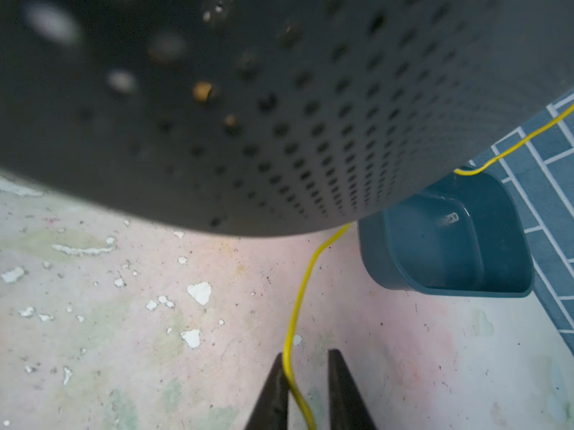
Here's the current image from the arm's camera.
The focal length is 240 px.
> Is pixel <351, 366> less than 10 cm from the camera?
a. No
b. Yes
a
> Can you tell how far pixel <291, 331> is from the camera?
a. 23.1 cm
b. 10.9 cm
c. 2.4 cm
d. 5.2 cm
a
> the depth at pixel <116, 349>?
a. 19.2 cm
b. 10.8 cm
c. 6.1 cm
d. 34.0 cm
a
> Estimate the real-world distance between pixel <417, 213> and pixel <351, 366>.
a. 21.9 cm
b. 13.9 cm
a
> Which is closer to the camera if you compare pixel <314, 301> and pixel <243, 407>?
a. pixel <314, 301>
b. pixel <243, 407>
b
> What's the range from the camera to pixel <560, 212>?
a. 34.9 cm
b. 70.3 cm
a
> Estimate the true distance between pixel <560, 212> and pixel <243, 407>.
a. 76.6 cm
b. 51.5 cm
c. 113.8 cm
b
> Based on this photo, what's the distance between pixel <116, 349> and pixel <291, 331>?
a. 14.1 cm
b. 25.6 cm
a
